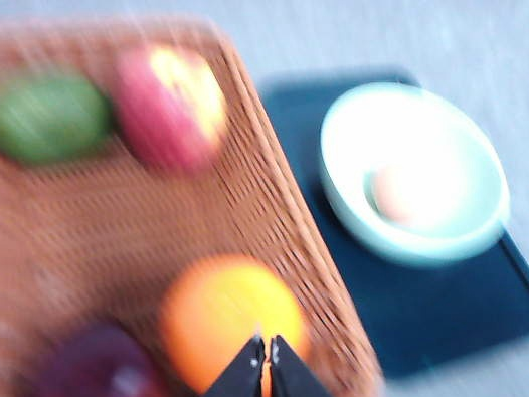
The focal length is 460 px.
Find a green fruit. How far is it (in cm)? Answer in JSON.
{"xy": [44, 115], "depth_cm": 28.2}
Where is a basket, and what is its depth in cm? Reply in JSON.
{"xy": [87, 242], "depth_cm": 30.0}
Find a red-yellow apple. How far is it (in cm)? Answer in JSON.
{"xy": [172, 106], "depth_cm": 28.4}
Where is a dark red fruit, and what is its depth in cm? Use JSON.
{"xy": [98, 393], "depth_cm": 20.6}
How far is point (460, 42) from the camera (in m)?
0.517
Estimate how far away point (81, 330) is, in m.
0.219
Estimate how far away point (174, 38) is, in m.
0.340
